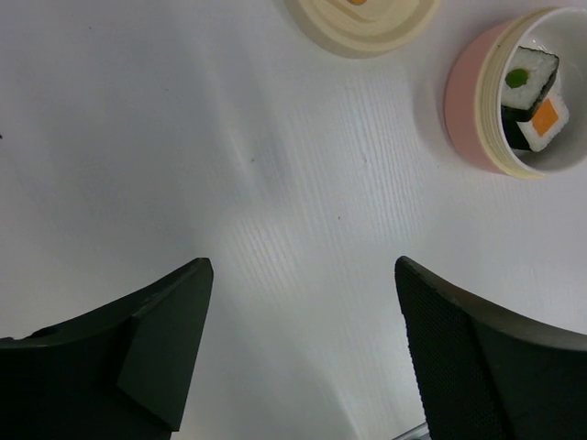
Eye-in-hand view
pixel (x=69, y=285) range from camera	23.9 cm.
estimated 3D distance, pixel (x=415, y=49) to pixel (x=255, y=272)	20.5 cm.
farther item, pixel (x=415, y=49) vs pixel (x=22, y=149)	Pixel (x=415, y=49).
